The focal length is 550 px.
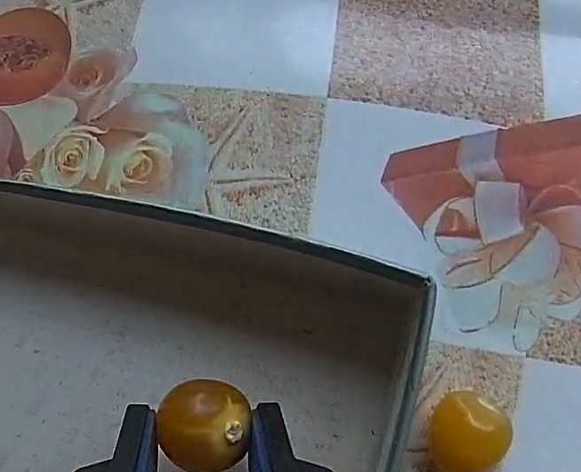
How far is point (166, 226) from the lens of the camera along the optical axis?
0.416ft

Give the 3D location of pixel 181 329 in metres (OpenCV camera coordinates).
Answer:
(-0.029, 0.025, 0.145)

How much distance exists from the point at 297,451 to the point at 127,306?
0.062 metres

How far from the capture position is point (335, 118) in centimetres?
15.5

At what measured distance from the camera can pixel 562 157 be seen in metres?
0.146

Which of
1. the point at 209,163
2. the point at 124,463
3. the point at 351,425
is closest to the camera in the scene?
the point at 124,463

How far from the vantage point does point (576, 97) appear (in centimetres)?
14.9

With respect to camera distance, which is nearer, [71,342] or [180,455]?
[180,455]

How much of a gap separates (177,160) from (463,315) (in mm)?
92

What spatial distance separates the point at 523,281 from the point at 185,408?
0.314 ft

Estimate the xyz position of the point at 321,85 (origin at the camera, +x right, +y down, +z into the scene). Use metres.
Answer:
(0.010, -0.044, 0.157)

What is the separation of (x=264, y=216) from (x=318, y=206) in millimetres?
15

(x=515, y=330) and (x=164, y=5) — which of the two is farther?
(x=164, y=5)

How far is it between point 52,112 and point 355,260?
11.5cm

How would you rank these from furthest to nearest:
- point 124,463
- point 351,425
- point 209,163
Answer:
point 209,163 > point 351,425 > point 124,463

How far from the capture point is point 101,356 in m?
0.145

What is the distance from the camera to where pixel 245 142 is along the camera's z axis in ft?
0.513

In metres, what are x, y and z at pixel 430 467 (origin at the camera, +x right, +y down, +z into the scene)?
(0.039, 0.060, 0.134)

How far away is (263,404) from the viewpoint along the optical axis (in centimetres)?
11.4

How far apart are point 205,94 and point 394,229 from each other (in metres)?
0.068

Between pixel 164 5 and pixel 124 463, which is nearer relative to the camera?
pixel 124 463

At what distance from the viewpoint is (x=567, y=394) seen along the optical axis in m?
0.134

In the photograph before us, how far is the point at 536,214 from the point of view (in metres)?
0.144
